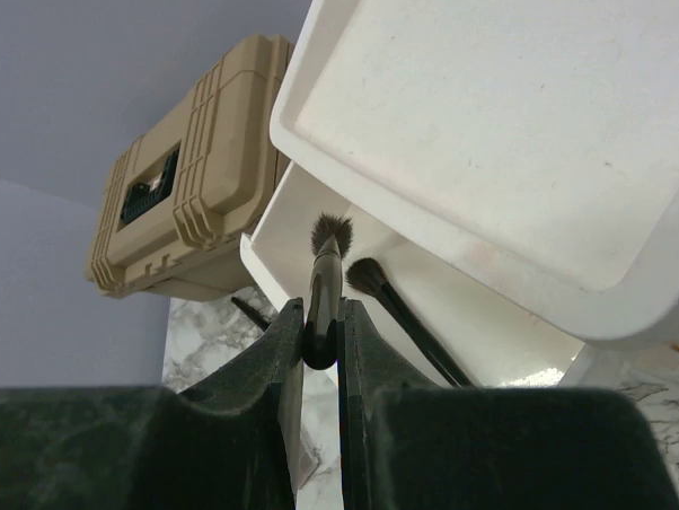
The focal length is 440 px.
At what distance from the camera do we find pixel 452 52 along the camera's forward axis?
0.221m

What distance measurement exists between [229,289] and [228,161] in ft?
1.190

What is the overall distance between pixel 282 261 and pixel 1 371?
0.673 m

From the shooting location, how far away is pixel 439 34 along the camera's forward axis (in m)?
0.232

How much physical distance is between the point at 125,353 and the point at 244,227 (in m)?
0.609

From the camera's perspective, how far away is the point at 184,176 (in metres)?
0.496

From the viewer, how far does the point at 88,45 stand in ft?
2.011

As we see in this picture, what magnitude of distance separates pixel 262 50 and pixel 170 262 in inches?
10.69

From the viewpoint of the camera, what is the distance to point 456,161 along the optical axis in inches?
7.91

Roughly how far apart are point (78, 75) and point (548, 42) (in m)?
0.693

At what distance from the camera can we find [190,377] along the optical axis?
0.797m

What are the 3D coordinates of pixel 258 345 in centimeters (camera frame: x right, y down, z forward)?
(-1.9, 2.1, 10.3)

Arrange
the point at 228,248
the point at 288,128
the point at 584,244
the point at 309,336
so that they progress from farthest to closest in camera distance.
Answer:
1. the point at 228,248
2. the point at 288,128
3. the point at 584,244
4. the point at 309,336

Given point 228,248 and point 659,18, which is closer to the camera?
point 659,18

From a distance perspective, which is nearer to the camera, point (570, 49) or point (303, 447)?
point (570, 49)

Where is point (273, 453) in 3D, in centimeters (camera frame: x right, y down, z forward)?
(-1.1, 3.3, 7.3)

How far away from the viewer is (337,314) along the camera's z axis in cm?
13.7

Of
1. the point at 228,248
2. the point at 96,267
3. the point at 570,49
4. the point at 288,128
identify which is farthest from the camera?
the point at 96,267

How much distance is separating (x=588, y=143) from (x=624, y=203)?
28 mm

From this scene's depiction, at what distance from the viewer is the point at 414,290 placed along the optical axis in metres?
0.294

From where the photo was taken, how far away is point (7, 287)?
785 millimetres

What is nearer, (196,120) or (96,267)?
(196,120)

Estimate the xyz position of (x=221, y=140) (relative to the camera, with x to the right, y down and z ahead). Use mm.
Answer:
(-121, -118, 457)
